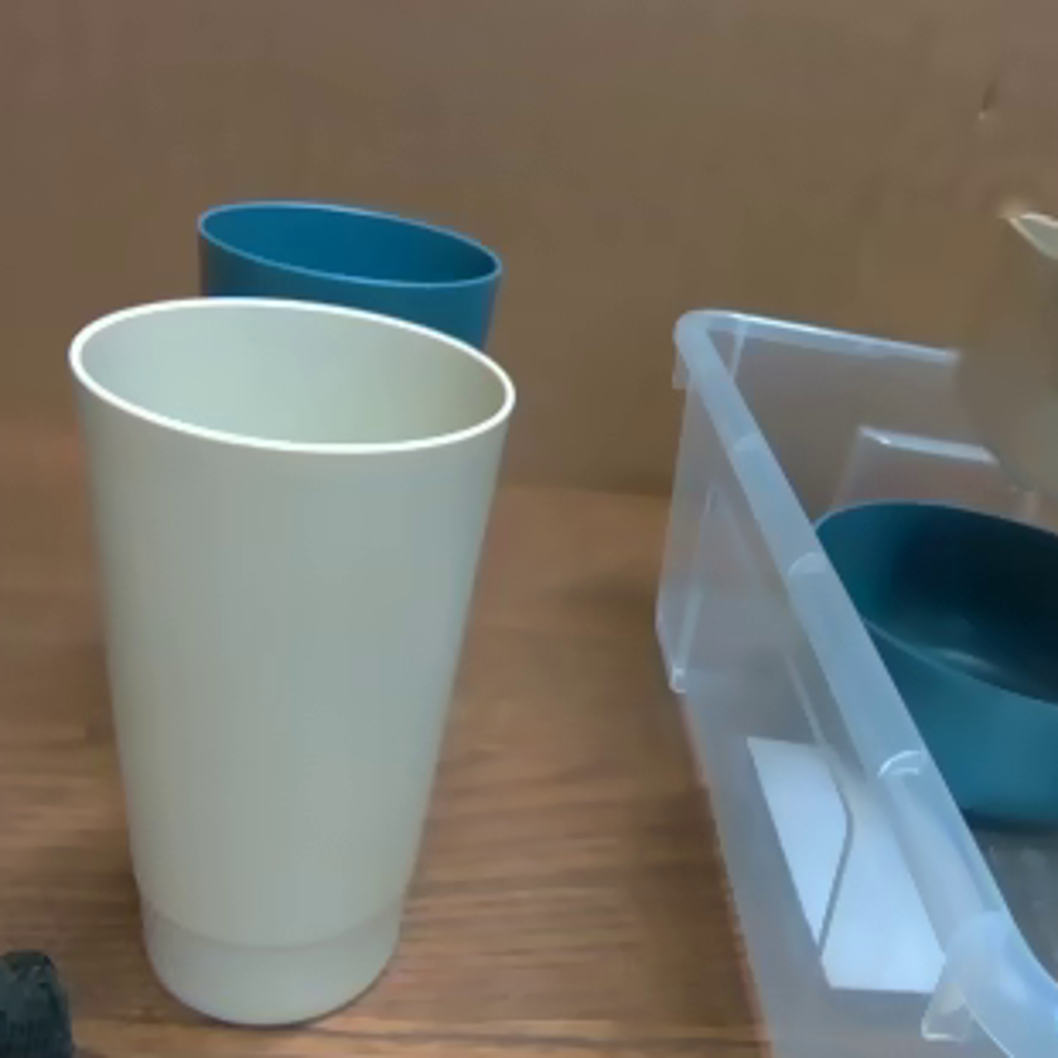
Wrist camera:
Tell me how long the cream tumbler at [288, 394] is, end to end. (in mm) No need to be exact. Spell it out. One hundred seventy-seven millimetres.
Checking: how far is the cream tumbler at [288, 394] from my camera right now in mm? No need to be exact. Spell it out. Two hundred sixty-seven millimetres.
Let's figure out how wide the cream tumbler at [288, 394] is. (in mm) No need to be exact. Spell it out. Seventy-four millimetres.
